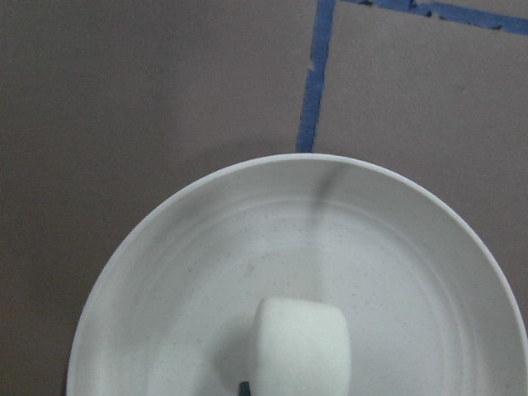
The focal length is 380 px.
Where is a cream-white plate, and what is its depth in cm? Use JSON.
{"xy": [334, 230], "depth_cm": 19.2}
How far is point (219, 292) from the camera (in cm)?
18.5
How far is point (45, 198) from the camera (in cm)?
18.8
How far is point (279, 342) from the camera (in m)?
0.136
